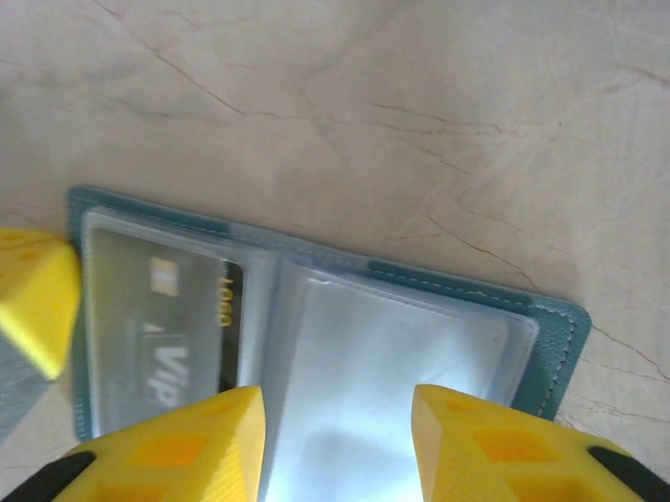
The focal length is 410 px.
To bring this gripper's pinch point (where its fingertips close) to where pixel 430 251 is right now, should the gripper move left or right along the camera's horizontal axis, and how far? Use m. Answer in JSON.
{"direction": "right", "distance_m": 0.026}

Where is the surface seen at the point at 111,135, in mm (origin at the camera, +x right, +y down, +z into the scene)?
(-67, -36, 124)

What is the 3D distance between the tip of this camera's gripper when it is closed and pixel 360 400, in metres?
0.035

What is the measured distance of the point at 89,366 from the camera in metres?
0.145

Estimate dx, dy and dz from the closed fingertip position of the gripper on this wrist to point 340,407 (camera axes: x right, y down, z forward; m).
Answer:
(0.002, 0.013, 0.035)

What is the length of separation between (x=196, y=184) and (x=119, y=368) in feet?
0.229

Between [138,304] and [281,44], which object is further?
[138,304]

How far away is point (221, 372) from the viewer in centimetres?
12.7

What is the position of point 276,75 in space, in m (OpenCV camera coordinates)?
(-0.014, -0.046, 0.107)

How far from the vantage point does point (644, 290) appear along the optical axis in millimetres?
101

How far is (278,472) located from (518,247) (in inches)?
4.27

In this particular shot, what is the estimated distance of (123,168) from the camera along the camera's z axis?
0.127 metres

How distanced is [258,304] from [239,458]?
51 mm

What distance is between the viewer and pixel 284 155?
11.3cm

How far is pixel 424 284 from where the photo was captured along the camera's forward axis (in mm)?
113

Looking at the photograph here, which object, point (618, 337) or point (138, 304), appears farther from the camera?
point (138, 304)

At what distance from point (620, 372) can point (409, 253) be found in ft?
0.210

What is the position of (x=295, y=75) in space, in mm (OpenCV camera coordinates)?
(-9, -46, 106)

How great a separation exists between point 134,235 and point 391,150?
0.082m

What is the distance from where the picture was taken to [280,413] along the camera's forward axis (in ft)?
0.427

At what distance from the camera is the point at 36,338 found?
0.111 m

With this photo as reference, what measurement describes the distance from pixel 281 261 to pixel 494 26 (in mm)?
80

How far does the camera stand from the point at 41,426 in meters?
0.173

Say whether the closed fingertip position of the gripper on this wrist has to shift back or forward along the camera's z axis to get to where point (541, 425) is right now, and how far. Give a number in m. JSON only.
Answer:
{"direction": "back", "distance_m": 0.023}
